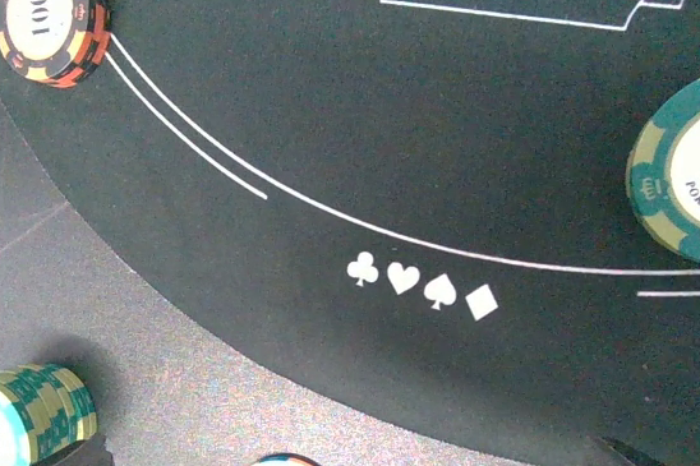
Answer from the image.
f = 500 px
(1) To carry something from the red chip at 49,28 over to the green chip at 694,162, which direction in the camera image does the arm travel, left or right?
Solution: right
(2) Does the green chip at 694,162 fall short of being as close to the camera as the red chip at 49,28?
Solution: no
(3) Suppose someone exchanges the positions of the red chip at 49,28 and the green chip at 694,162; where would the green chip at 694,162 sit relative to the red chip at 49,28 in the photo, right or left?
Solution: left
(4) A scan reads the image's pixels row by row starting from the bottom. Which does it reach first, the green chip at 694,162 or the red chip at 49,28?
Solution: the green chip
